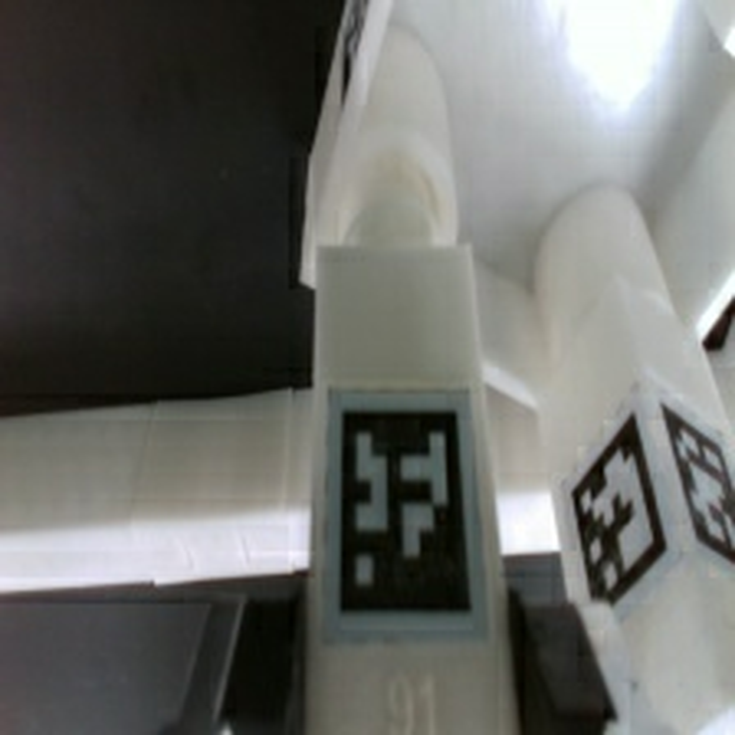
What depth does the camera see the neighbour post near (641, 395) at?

114 mm

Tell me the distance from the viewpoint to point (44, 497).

172 mm

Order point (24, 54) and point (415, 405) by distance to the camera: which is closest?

point (415, 405)

